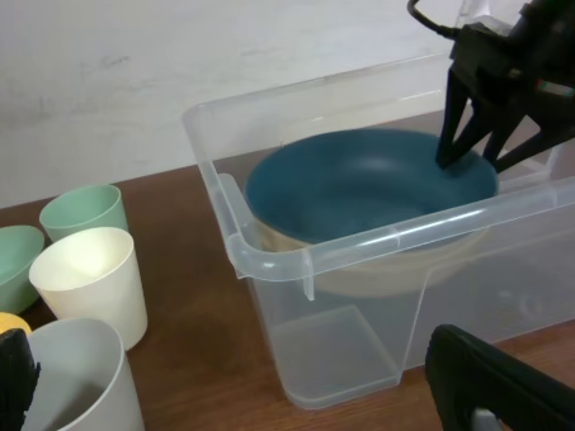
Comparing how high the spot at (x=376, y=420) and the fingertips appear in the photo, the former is lower.
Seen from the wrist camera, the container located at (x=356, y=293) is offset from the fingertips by 6.2 cm right.
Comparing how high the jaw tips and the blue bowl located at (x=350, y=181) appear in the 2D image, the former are lower.
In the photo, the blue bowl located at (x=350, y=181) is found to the right of the gripper.
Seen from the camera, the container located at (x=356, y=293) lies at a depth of 20.8 cm.
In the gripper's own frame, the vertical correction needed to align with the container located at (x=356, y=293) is 6.0 cm down.
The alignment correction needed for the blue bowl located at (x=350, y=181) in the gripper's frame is 12.0 cm right and 9.5 cm down.
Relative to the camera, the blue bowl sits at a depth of 42.7 cm.
